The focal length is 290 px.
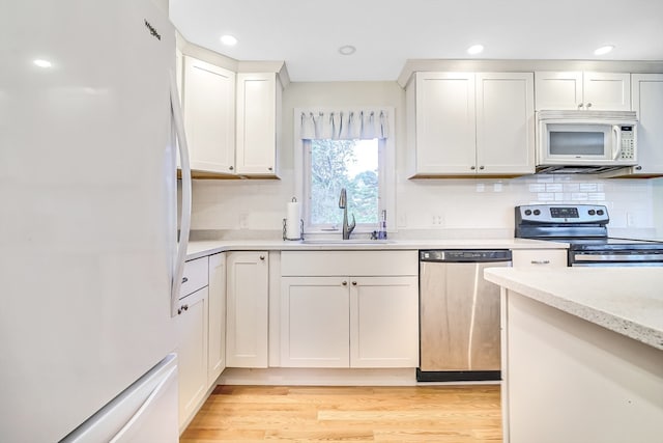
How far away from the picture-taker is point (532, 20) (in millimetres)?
1825

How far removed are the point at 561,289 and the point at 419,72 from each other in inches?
83.1

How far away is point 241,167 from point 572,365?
2.19m

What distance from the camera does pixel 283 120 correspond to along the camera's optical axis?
8.48 feet

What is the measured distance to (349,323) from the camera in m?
1.96

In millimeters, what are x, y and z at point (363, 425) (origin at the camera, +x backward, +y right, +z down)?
(-1595, 176, 1137)

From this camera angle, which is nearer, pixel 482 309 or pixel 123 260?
pixel 123 260

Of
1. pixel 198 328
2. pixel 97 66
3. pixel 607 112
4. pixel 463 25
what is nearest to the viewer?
pixel 97 66

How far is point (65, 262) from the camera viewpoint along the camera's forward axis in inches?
20.3

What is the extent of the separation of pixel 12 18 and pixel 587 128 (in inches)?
122

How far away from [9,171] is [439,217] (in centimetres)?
257

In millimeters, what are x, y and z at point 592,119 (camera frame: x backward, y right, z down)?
(-2215, 2017, -786)

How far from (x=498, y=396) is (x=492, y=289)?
0.68 meters

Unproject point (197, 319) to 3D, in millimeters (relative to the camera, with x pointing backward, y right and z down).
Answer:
(-1562, -733, 532)

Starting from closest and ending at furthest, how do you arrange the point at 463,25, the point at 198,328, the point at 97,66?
the point at 97,66, the point at 198,328, the point at 463,25

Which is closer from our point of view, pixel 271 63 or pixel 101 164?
pixel 101 164

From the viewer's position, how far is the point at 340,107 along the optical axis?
2.60 meters

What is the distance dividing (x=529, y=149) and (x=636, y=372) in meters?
2.21

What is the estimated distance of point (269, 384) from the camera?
6.61 ft

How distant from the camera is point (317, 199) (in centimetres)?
262

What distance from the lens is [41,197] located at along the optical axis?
0.48 meters

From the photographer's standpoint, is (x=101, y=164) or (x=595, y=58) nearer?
(x=101, y=164)

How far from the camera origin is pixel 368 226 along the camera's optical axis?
258 cm
